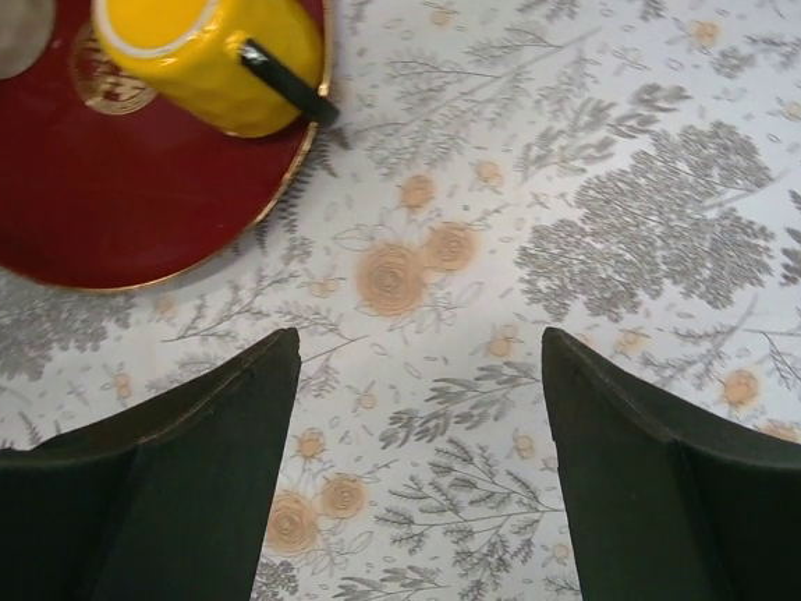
| fingers to the yellow cup at (192, 16) forward along the tool axis | 166 mm. |
| the mug at (16, 0) distance (gripper tips) | 360 mm. |
| the yellow cup at (192, 16) horizontal side vs hand | Left. |
